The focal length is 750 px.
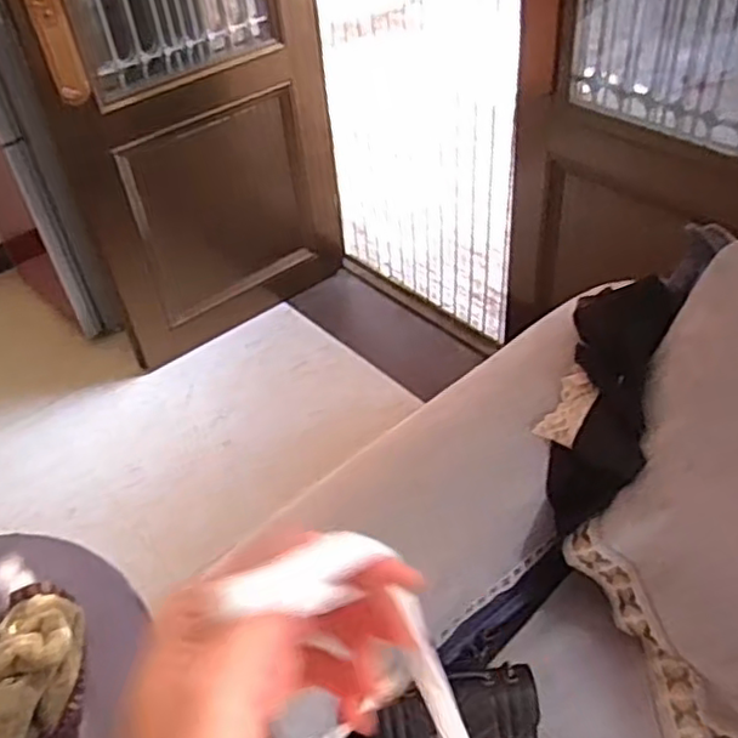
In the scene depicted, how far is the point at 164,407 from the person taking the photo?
2.16 m

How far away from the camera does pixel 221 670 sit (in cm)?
22.1

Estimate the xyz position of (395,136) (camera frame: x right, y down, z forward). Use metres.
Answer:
(0.076, -0.679, 2.202)

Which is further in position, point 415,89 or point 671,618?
point 415,89

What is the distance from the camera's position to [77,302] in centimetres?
231.2

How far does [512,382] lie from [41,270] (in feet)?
7.28

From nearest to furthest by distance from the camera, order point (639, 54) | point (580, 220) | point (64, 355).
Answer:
point (639, 54)
point (580, 220)
point (64, 355)

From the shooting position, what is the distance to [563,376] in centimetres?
101.7

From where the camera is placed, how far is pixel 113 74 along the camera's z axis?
1.80 meters

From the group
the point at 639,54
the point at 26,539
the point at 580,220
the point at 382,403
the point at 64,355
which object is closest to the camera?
the point at 26,539

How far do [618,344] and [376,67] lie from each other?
139.6 cm

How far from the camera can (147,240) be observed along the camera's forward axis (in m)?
2.03

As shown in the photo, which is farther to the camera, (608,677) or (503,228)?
(503,228)

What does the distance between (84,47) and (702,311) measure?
1.48 m

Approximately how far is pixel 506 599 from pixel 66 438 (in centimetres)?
146.8

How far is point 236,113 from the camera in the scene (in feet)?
7.23

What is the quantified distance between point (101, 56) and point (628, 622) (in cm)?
163.1

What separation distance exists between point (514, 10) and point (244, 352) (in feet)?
4.00

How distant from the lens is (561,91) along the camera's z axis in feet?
5.11

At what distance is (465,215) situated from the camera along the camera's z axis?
83.39 inches

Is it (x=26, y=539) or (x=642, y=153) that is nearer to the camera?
(x=26, y=539)

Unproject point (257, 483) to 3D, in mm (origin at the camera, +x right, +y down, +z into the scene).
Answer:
(-273, 283, 1838)

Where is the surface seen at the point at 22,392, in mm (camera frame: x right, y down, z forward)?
(-1147, 79, 2470)
